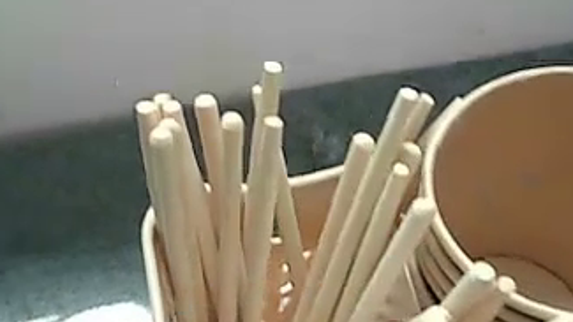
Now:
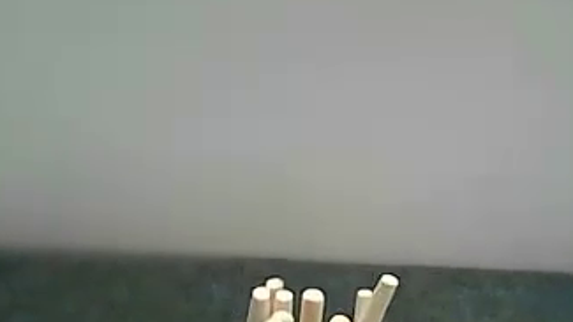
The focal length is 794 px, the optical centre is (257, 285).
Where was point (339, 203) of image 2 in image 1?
[267, 24]
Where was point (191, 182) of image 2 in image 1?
[111, 35]
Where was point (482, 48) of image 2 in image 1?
out of view
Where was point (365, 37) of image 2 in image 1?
out of view
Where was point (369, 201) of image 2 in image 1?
[297, 15]
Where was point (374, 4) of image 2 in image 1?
out of view
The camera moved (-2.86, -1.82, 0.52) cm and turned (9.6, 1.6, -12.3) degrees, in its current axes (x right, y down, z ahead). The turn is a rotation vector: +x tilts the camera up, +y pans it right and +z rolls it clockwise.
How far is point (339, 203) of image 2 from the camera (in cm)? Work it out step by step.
Same point in image 1: (267, 24)
Lens distortion: small
With the camera's turn undone = (267, 24) rotated by (-9.6, -1.6, 12.3) degrees = (284, 170)
Shift in x = 284 - 339 = -55 px
Pixels from centre = 284 - 257 = 27 px
Depth = (focal length * move right - pixels from centre * move ahead) / shift = (794 * (-2.86) - 27 * 0.52) / (-55) = (-2270.84 - 14.04) / (-55) = -2284.88 / (-55) = 41.5 cm
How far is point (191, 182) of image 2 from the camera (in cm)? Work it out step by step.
Same point in image 1: (111, 35)
Lens distortion: small
With the camera's turn undone = (111, 35) rotated by (-9.6, -1.6, 12.3) degrees = (135, 147)
Shift in x = 135 - 191 = -56 px
Pixels from centre = 135 - 257 = -122 px
Depth = (focal length * move right - pixels from centre * move ahead) / shift = (794 * (-2.86) - (-122) * 0.52) / (-56) = (-2270.84 - (-63.44)) / (-56) = -2207.4 / (-56) = 39.4 cm
